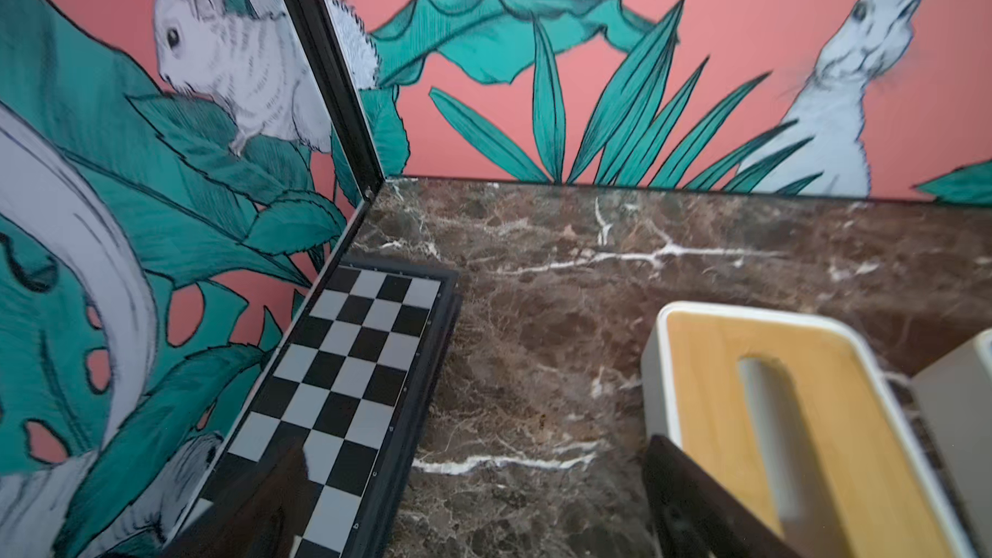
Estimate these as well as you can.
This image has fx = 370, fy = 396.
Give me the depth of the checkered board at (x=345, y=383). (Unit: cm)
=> 29.0 cm
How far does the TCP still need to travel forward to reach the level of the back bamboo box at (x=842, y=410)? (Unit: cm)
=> 10.1 cm
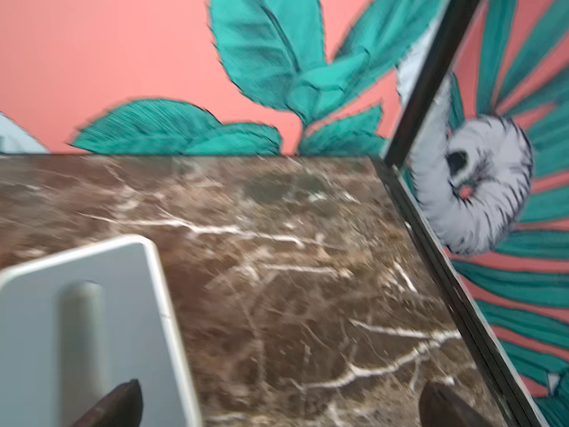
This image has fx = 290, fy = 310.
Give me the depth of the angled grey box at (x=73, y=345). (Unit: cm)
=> 20.4 cm
